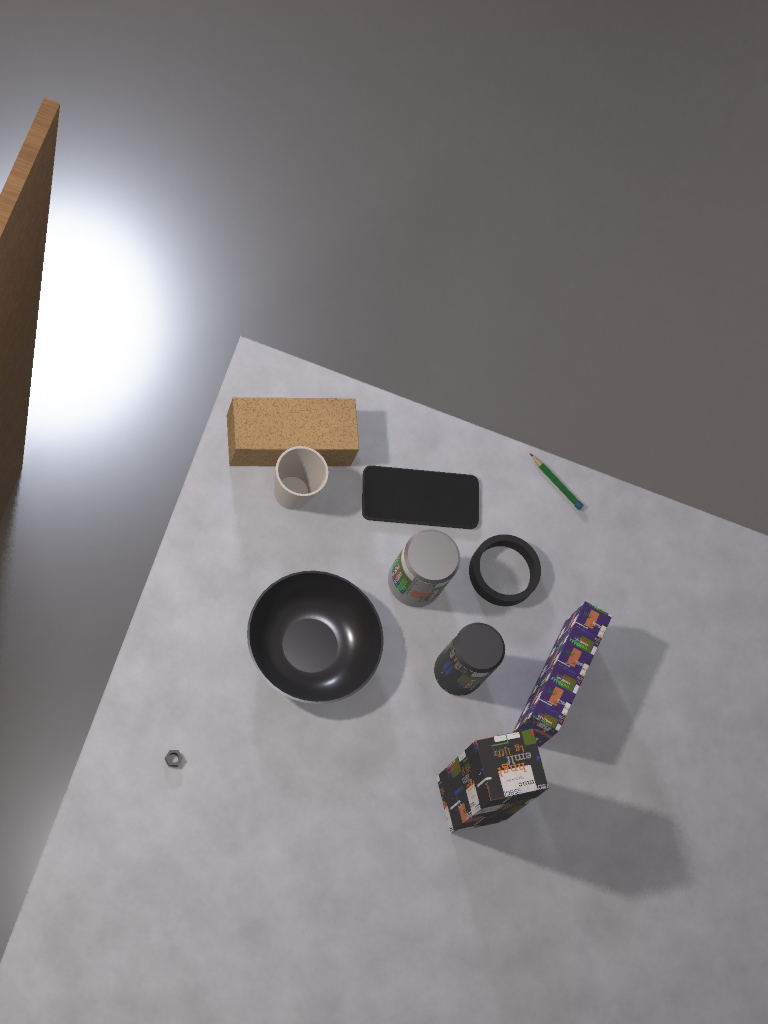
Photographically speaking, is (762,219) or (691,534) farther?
(762,219)

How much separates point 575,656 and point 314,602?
34.6 cm

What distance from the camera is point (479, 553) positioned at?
8.757 ft

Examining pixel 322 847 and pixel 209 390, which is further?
pixel 209 390

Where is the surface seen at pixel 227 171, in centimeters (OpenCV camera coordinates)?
(-29.3, -63.8, 375.0)

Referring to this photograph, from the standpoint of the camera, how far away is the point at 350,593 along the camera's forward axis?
260.3cm

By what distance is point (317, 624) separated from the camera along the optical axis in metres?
2.610

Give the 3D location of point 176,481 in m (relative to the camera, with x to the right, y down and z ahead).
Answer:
(-0.365, -0.054, 3.523)

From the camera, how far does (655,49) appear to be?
159.19 inches

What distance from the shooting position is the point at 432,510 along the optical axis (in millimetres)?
2693

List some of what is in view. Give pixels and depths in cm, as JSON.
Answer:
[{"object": "box", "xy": [492, 780], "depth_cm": 237.4}, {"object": "pencil", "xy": [558, 483], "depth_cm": 274.4}]

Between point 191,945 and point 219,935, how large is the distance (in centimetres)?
3.6

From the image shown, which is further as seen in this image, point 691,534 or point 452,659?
point 691,534

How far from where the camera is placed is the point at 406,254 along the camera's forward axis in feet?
12.365

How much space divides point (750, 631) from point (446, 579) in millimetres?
465

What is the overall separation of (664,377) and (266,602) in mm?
1441

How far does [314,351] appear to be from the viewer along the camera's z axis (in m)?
3.662

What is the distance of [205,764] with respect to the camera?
2.522 metres
